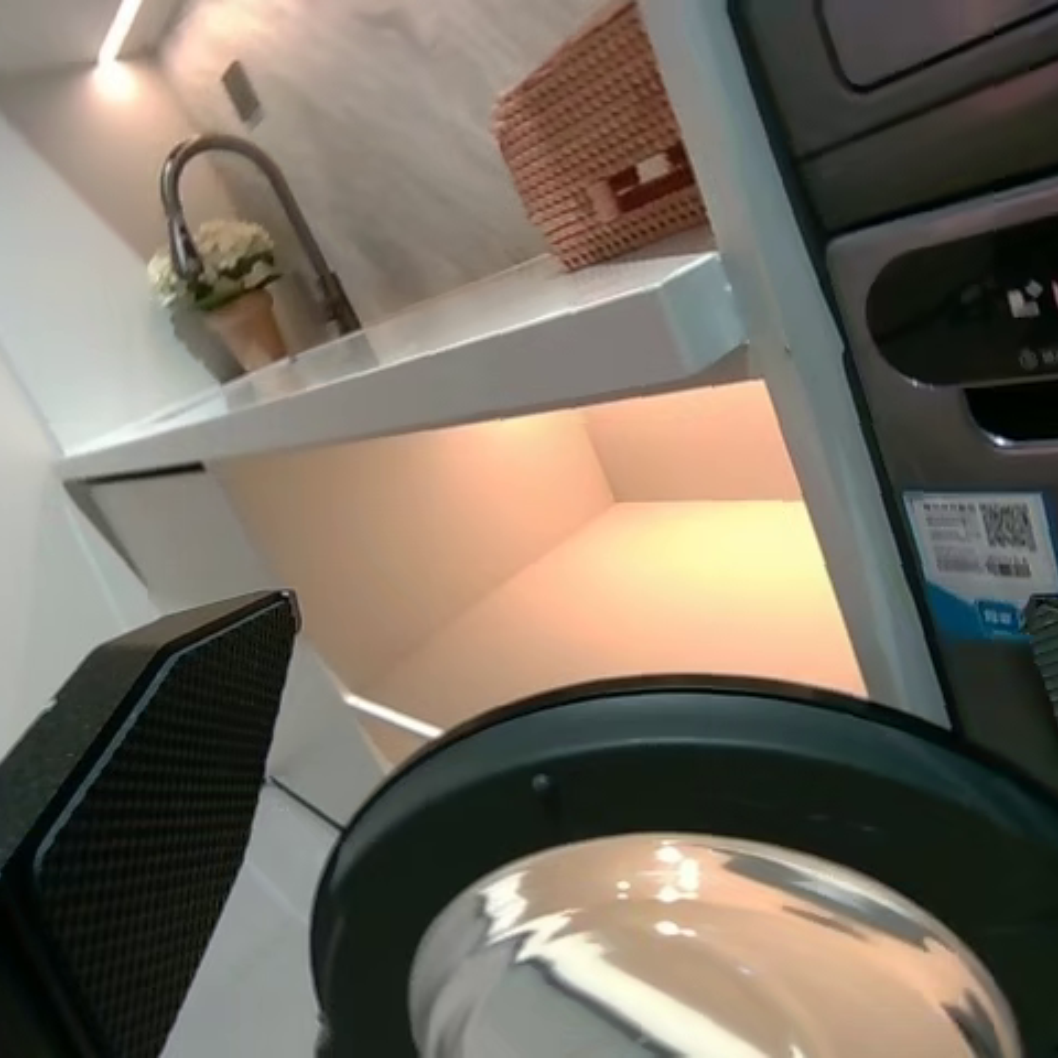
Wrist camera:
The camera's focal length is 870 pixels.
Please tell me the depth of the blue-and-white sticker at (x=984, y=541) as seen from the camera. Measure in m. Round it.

0.34 m or so.

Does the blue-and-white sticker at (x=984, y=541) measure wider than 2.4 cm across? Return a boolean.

true

